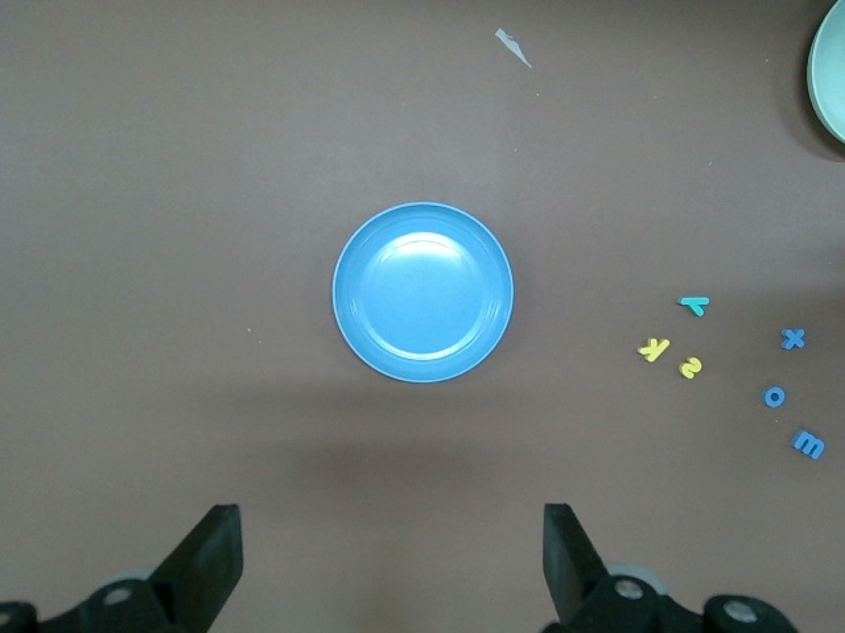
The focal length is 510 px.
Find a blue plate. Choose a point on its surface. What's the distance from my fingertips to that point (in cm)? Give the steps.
Where the fingertips would meet: pixel (394, 515), depth ≈ 16.4 cm
Blue plate: pixel (423, 294), depth ≈ 57.6 cm
Ahead = object depth − fingertip depth = 57.6 − 16.4 = 41.2 cm
Right of the fingertips ≈ 0.6 cm
Down from the fingertips ≈ -9.3 cm
Distance = √(ahead² + right² + down²) = √(41.2² + 0.6² + (-9.3)²) = 42.2 cm
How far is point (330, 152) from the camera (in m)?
0.562
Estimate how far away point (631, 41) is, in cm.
57.0
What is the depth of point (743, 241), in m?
0.602
